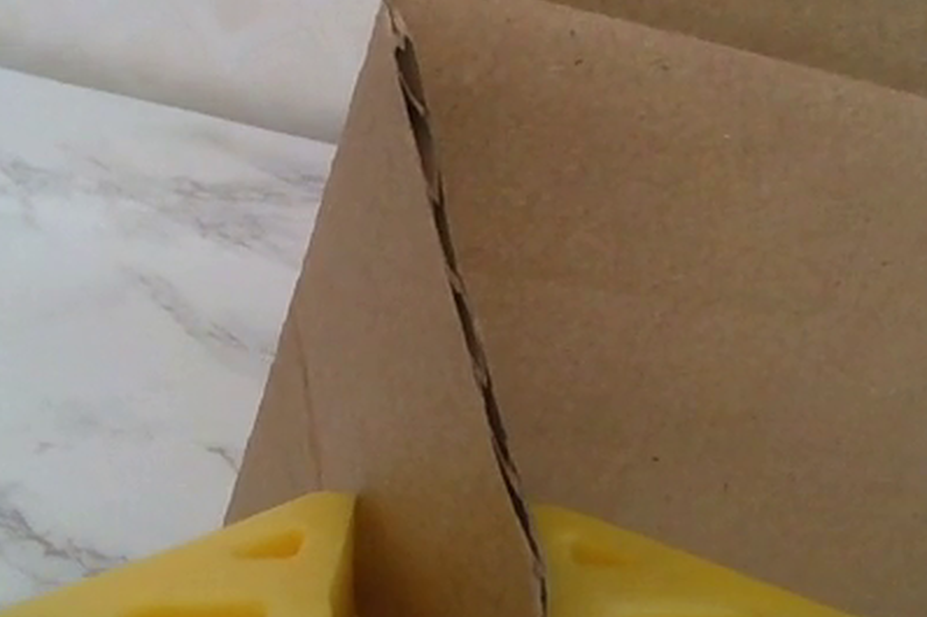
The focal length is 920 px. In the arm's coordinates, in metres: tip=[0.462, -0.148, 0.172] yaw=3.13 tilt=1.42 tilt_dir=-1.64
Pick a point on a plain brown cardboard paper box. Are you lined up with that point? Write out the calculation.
Plain brown cardboard paper box: pixel (825, 329)
Going straight down, the gripper lands: below the picture
Gap right in the picture ≈ 0.059 m
Gap up in the picture ≈ 0.048 m
Picture right, in the arm's axes = (cos(yaw), sin(yaw)) = (cos(3.13), sin(3.13)) = (-1.000, 0.012)
Picture up, in the arm's axes = (-sin(yaw), cos(yaw)) = (-0.012, -1.000)
Move = gap right * picture right + gap up * picture up = 0.059 * (-1.000, 0.012) + 0.048 * (-0.012, -1.000) = (-0.060, -0.047) m
New position = tip + move = (0.462, -0.148) + (-0.060, -0.047) = (0.402, -0.195) m
Length of the move = sqrt((-0.060)^2 + (-0.047)^2) = 0.076 m
Lined up (within 0.02 m)? 0.076 >= 0.02, so no
